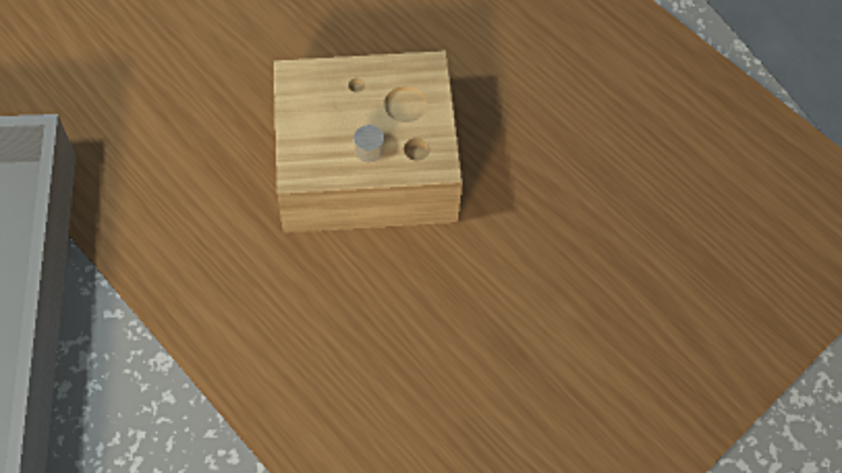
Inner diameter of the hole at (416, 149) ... 0.013m
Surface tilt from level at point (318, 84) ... 0 degrees
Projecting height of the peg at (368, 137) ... 0.012m
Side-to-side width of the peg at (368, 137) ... 0.014m
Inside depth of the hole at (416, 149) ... 0.008m
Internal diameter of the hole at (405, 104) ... 0.022m
